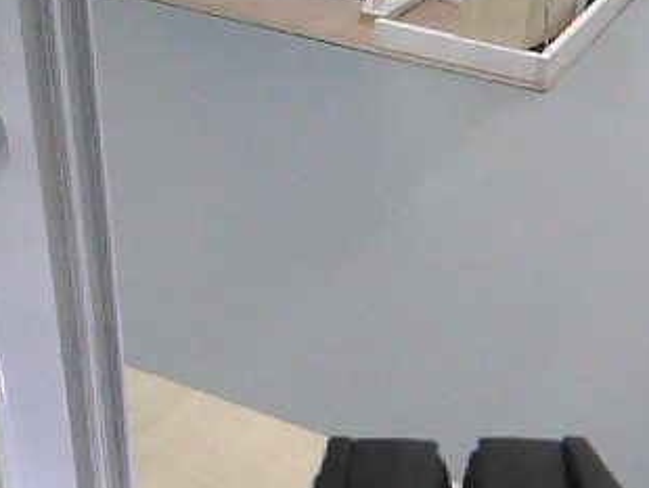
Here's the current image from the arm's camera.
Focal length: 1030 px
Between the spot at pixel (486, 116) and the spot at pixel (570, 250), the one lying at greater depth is the spot at pixel (486, 116).
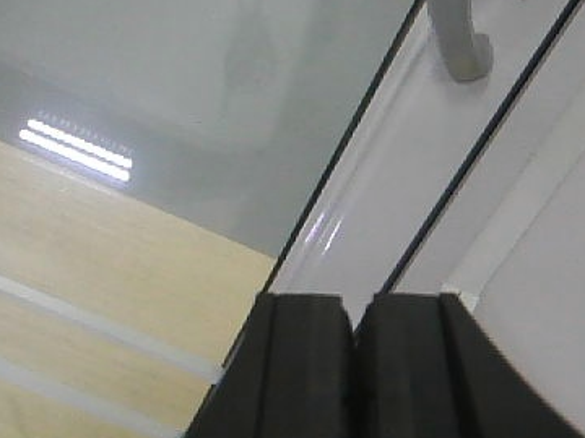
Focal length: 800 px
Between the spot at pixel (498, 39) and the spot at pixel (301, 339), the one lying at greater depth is the spot at pixel (498, 39).
